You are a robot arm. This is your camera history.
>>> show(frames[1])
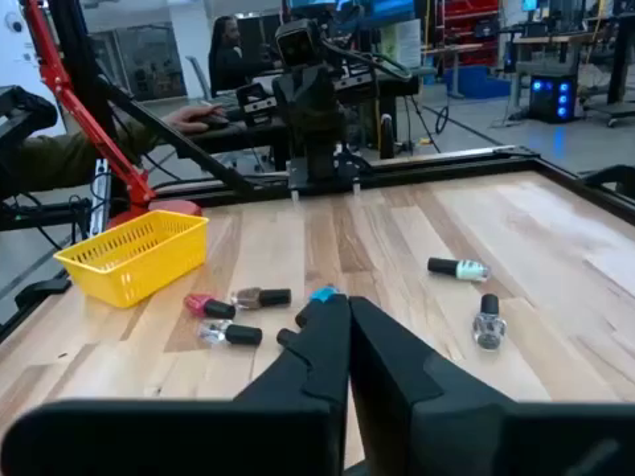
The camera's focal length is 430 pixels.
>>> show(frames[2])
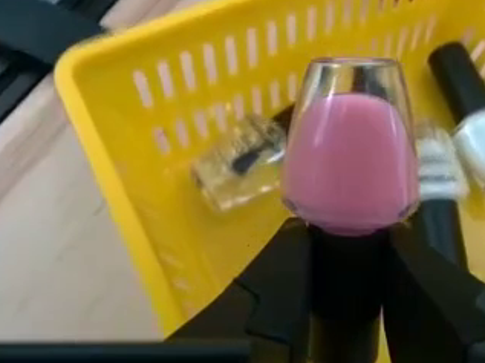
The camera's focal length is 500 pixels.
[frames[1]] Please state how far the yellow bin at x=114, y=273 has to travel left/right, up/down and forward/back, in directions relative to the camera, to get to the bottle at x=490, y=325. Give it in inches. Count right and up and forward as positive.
(14.1, -1.5, -3.2)
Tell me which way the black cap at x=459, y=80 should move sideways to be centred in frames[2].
left
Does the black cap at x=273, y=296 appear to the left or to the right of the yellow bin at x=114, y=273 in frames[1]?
right
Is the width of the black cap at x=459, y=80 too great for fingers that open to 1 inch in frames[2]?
no
